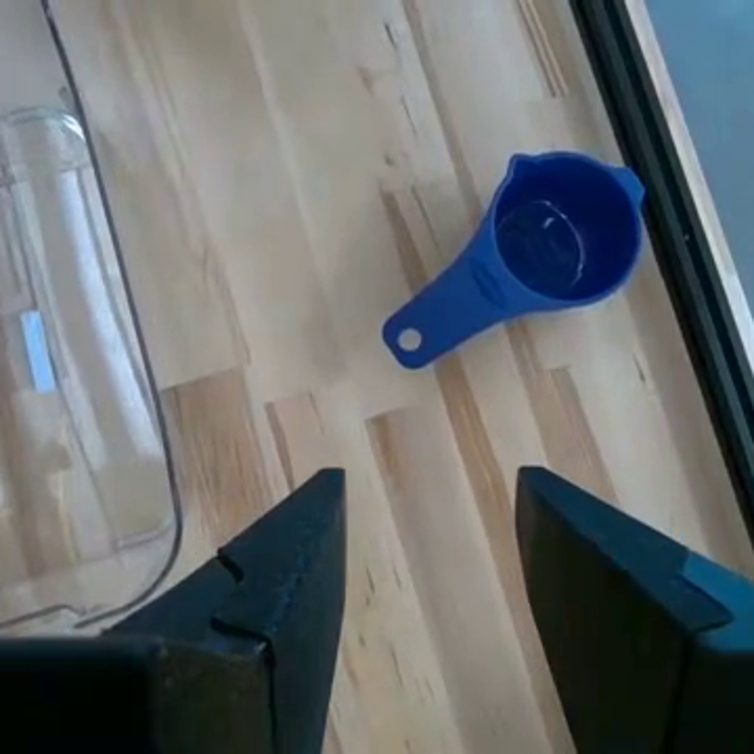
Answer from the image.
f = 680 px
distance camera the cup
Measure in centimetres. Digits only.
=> 37.0
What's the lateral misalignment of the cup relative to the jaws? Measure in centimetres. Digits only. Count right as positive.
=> 8.1
